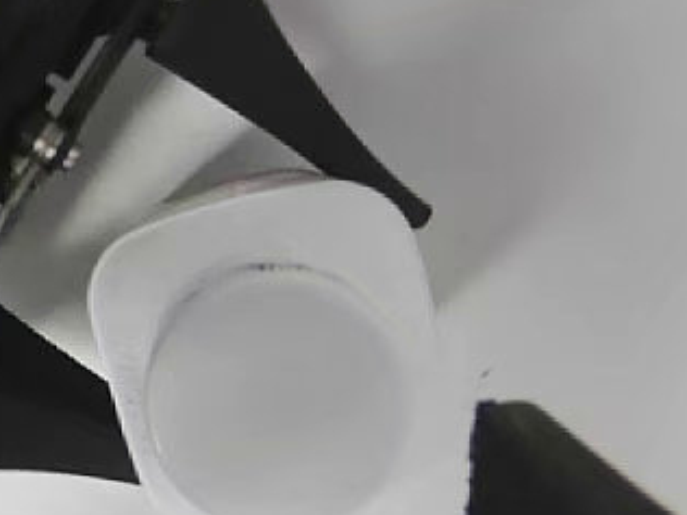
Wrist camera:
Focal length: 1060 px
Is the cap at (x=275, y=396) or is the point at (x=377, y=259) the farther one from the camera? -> The point at (x=377, y=259)
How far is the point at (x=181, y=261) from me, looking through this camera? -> Approx. 0.177 m
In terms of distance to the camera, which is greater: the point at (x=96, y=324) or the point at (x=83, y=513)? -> The point at (x=83, y=513)
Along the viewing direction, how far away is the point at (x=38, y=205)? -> Approx. 0.273 m
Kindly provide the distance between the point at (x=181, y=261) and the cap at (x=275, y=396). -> Approx. 0.036 m
